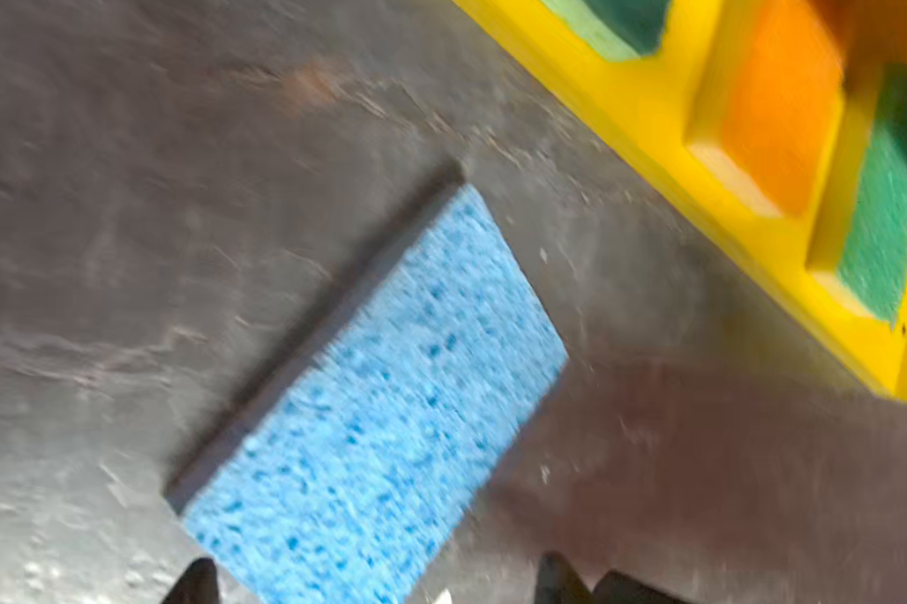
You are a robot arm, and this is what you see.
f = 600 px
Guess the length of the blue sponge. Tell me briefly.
The longest visible dimension of the blue sponge is 11.8 centimetres.
